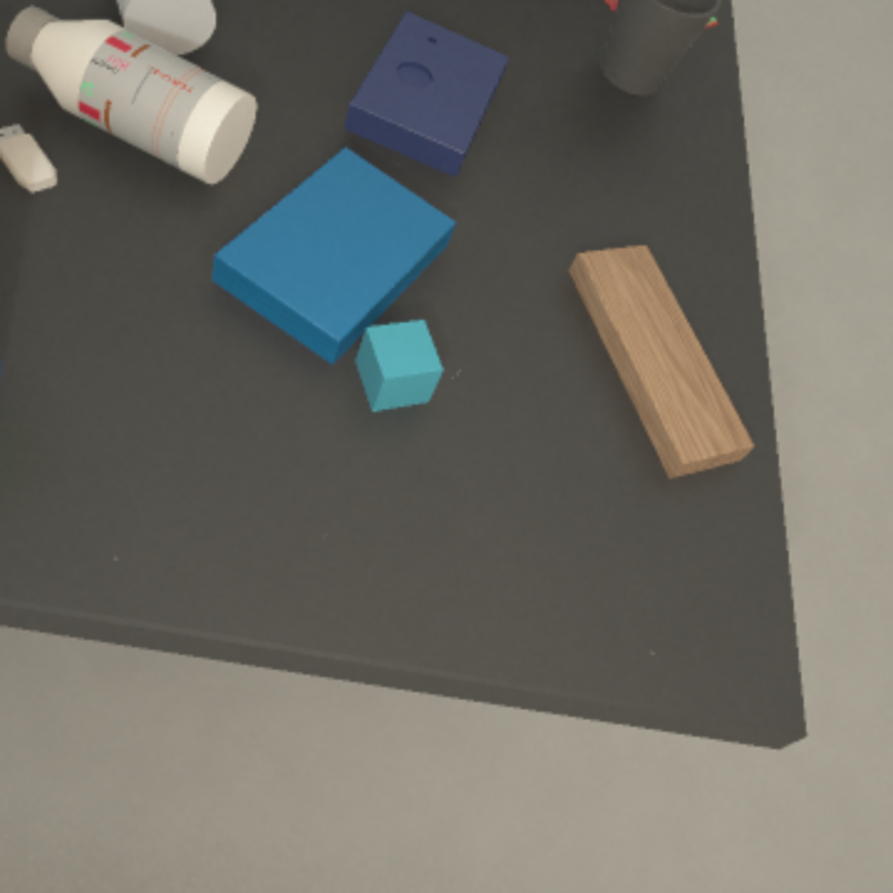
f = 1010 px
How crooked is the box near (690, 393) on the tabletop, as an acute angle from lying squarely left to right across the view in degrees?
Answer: 70
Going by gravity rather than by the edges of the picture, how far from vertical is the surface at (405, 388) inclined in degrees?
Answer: 1
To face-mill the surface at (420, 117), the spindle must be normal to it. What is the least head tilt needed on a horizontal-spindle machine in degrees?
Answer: 89
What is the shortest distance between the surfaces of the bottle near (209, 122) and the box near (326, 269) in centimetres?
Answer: 4
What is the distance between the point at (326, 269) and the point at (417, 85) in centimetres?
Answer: 17
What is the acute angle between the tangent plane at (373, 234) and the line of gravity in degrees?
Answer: 90
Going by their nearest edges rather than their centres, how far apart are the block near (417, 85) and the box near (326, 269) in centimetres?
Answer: 4
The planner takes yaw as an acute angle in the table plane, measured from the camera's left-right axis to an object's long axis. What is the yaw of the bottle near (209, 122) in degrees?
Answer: 23
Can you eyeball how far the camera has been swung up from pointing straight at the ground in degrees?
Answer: 32
